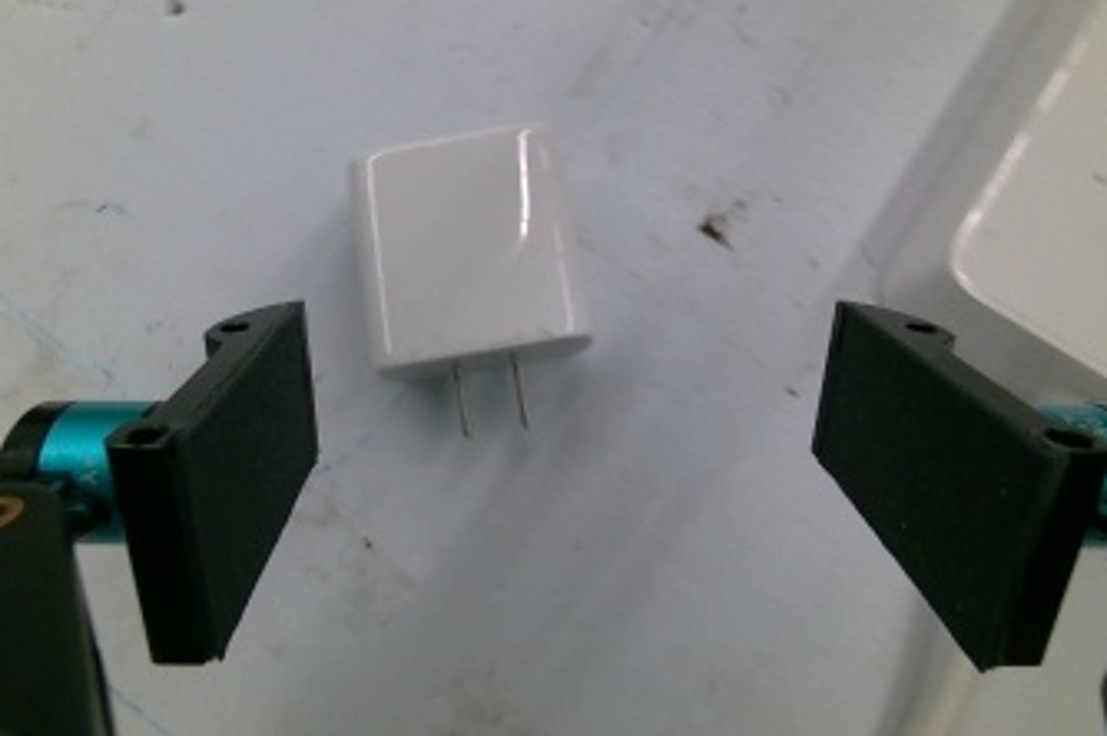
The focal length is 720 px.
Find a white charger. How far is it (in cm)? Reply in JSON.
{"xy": [465, 250], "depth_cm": 15.3}
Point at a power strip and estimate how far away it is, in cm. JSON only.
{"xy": [1048, 256], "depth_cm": 14.2}
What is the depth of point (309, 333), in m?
0.177
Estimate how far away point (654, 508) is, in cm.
16.5
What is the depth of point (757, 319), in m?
0.172
